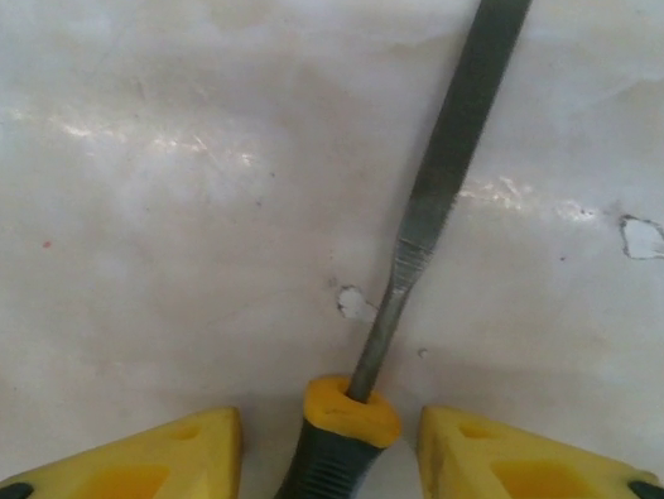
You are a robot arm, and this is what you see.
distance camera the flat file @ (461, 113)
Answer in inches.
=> 3.2 inches
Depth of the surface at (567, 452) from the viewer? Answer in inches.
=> 2.8 inches
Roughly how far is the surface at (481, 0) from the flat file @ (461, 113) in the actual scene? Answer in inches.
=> 0.7 inches
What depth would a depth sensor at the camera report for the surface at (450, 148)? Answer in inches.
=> 3.3 inches
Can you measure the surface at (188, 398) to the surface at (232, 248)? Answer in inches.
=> 1.2 inches
